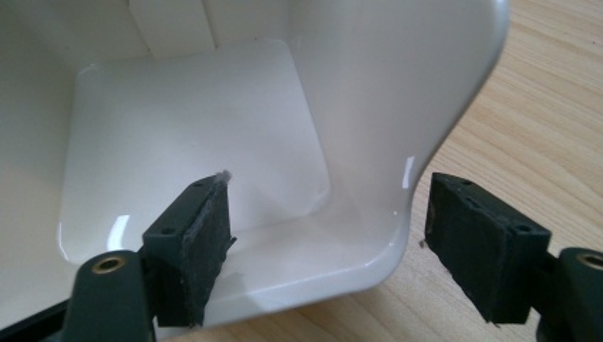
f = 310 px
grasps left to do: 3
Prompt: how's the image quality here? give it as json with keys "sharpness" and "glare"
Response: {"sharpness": "a bit soft and grainy", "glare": "small bright reflections on the shiny plastic"}

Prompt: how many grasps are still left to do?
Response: there are 3 grasps left to do.

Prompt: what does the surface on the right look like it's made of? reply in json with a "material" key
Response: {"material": "wood or wood-look laminate"}

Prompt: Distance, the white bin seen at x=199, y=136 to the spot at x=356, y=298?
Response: 116 mm

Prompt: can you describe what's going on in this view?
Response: a glossy white container with rounded corners sits on a pale wood-grain surface, and nothing seems to be in the part of it we can see. two dark gripper fingers come in from the bottom, one over the inside of the container and the other outside its wall.

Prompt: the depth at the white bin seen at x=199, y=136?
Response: 172 mm

